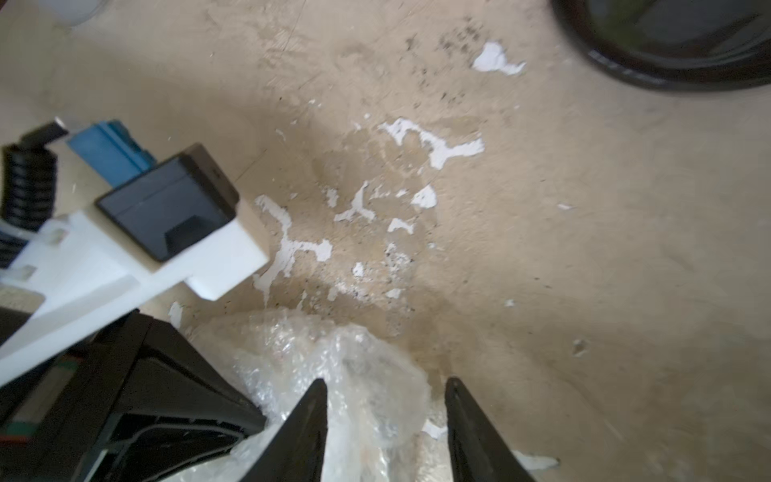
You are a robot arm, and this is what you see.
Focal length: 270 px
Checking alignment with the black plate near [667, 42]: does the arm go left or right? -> From what I can see, right.
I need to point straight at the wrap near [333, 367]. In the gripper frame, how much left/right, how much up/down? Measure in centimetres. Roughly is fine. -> The alignment correction needed for the wrap near [333, 367] in the gripper's frame is 3 cm to the left and 3 cm down.
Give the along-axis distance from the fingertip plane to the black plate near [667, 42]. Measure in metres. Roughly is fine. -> 0.12 m more.
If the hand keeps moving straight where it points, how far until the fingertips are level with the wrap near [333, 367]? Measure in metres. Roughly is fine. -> 0.03 m along the approach axis.
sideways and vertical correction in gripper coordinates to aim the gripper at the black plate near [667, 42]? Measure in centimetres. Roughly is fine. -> Go 16 cm to the right and 11 cm up.
